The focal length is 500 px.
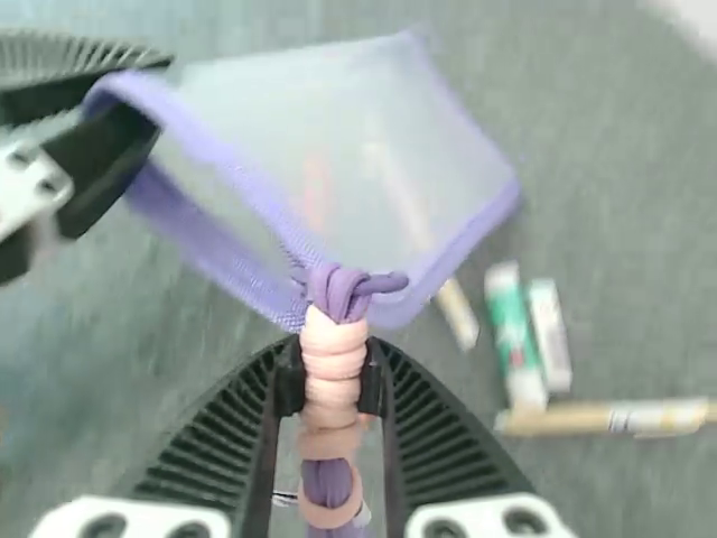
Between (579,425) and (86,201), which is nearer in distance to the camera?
(86,201)

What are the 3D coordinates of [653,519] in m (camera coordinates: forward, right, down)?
(0.290, 0.163, 0.144)

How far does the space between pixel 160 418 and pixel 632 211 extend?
0.325m

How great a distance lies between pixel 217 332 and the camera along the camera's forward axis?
0.942 ft

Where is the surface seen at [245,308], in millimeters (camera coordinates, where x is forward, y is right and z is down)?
(293, -72, 23)

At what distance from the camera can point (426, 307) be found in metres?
0.310

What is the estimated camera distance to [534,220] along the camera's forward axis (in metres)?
0.337

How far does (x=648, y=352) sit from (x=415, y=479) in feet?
0.948

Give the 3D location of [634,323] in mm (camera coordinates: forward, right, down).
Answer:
(325, 170, 34)

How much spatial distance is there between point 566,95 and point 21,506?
0.416 metres

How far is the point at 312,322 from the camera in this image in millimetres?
121

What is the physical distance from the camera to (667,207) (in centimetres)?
35.3

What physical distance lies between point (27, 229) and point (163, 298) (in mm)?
160

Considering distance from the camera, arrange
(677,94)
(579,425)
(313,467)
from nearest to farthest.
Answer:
(313,467) < (579,425) < (677,94)

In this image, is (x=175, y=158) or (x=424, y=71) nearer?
(x=175, y=158)

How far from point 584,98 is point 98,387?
0.369 m

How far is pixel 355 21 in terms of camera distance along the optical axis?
36.0 cm

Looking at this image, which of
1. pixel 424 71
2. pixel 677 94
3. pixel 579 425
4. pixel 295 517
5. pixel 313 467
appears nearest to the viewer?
pixel 313 467

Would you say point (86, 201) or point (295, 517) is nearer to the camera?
point (86, 201)

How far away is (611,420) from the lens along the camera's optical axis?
0.298m

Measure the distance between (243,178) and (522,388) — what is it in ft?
0.686

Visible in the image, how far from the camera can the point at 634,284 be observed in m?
0.333

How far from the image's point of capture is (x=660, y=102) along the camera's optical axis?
37.9 centimetres
